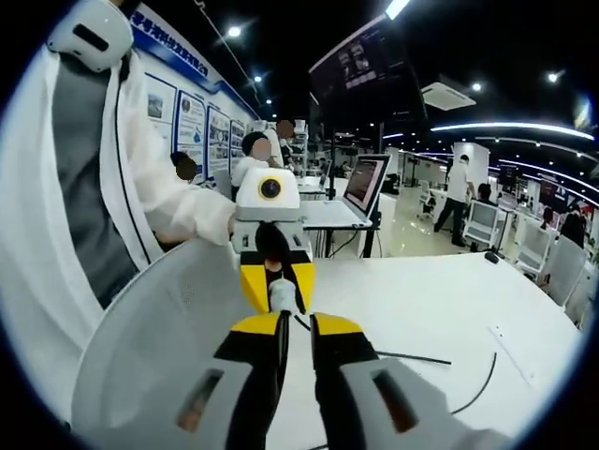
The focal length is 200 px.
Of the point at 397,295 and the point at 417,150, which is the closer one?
the point at 397,295

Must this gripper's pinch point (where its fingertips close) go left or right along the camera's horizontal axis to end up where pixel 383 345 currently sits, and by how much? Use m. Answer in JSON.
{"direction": "right", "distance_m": 0.175}

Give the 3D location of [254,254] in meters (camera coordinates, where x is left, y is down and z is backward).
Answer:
(0.042, 0.027, -0.183)

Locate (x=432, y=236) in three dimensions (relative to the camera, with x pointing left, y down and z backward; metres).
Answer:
(-2.461, 0.194, -3.026)

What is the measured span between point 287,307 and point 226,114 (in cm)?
338.8

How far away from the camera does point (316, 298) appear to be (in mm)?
501

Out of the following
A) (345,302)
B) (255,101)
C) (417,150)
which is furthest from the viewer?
(417,150)

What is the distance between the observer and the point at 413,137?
14.838 ft

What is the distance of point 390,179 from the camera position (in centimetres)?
506.1

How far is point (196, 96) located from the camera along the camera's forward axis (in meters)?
1.745

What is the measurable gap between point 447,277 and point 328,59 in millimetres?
991

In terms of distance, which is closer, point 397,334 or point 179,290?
point 179,290

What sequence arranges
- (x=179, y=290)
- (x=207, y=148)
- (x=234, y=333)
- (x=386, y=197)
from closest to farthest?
(x=234, y=333)
(x=179, y=290)
(x=386, y=197)
(x=207, y=148)

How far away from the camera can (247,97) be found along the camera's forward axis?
327.4 cm

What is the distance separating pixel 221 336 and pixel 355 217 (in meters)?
0.589

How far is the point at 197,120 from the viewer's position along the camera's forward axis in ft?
6.321

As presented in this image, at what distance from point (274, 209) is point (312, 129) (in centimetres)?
128.3

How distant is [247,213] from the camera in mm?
227

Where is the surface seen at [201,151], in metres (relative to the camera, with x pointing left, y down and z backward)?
(1.234, -0.949, -2.170)

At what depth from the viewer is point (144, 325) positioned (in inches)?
5.84

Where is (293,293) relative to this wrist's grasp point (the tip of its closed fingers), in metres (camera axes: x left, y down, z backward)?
(0.008, -0.010, -0.019)

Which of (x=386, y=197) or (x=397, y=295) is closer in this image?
(x=397, y=295)

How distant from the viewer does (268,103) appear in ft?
13.152

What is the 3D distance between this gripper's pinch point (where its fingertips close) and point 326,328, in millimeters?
41

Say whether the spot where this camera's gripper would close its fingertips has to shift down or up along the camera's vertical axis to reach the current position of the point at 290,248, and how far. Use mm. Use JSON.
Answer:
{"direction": "up", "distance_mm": 39}

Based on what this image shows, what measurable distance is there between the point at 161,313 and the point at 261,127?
4664 millimetres

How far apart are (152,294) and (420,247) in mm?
3159
